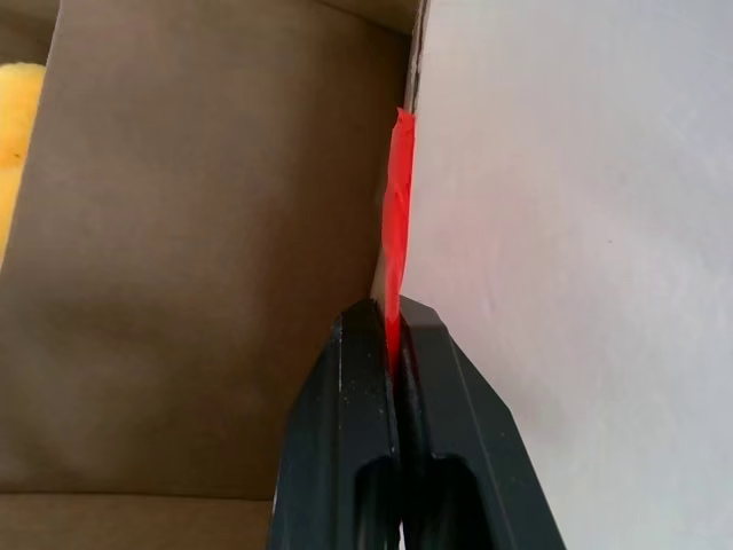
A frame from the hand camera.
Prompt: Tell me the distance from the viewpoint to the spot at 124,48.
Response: roughly 5.3 inches

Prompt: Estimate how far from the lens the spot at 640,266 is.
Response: roughly 5.2 inches

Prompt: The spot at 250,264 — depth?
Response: roughly 5.2 inches

